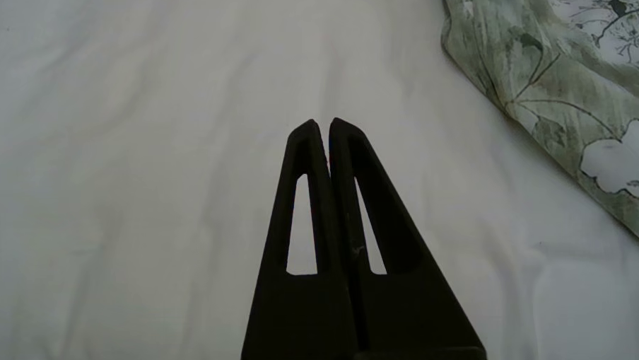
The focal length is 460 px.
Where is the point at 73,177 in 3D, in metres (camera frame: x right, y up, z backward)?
(-0.143, 0.001, -0.258)

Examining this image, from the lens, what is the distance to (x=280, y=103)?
0.940 feet

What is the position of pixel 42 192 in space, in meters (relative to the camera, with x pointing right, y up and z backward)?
(-0.159, -0.007, -0.254)

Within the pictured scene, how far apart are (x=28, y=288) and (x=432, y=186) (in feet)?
0.745

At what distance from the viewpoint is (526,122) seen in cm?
27.4

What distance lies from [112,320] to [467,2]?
287 mm

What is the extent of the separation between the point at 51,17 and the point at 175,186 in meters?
0.163

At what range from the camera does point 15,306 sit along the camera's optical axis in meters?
0.231

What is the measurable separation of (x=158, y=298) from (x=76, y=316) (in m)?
0.042

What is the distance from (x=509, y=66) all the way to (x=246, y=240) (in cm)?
18.6

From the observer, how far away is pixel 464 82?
12.01 inches

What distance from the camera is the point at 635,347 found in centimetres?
24.6

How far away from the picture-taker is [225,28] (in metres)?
0.308

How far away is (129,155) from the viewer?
0.266m

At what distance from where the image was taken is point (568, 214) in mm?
270

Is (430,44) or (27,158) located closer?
(27,158)

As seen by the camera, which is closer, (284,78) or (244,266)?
(244,266)

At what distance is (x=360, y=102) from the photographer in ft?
0.953

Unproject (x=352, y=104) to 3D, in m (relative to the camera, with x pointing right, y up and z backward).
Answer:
(0.020, 0.047, -0.290)

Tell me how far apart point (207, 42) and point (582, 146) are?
0.773ft
